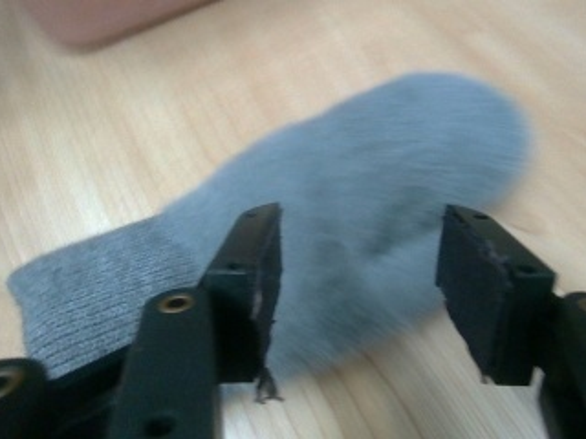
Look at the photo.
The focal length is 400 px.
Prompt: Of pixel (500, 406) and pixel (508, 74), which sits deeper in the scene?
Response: pixel (508, 74)

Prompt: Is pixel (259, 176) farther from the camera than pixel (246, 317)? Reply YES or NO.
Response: YES

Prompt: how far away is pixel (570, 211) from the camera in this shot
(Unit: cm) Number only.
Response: 17.5

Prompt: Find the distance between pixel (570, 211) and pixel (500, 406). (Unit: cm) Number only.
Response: 9.5

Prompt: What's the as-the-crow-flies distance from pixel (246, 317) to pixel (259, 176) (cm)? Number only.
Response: 10.2

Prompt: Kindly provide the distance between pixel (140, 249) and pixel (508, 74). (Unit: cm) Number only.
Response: 20.9

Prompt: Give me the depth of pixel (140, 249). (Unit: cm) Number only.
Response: 15.2

